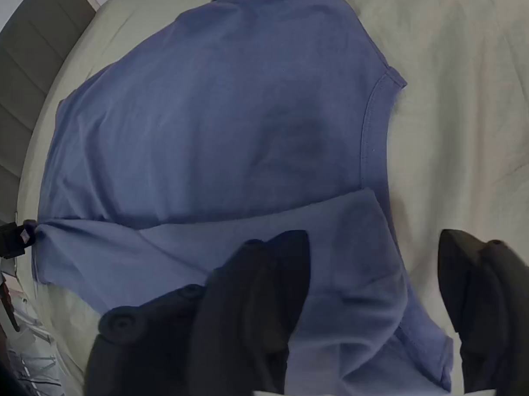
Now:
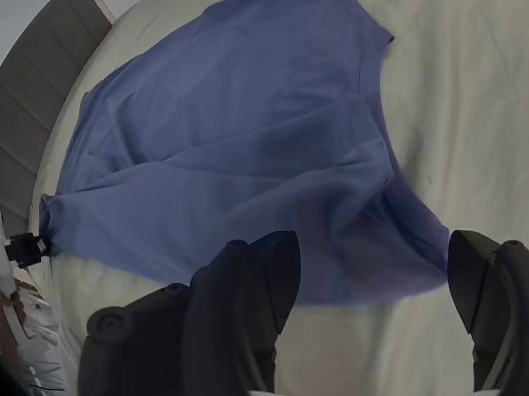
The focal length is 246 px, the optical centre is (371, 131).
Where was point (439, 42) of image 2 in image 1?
[462, 92]
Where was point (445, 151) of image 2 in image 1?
hidden
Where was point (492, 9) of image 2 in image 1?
[521, 42]
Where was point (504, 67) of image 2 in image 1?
out of view
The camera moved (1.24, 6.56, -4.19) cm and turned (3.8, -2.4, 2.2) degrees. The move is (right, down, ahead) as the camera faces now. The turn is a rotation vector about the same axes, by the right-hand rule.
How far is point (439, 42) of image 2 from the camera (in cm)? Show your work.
Match in image 1: (462, 92)
Lens distortion: too large to triangulate
Estimated depth ≈ 22.5 cm
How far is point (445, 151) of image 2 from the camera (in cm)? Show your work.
Match in image 1: hidden, so can't triangulate
Estimated depth ≈ 16.7 cm
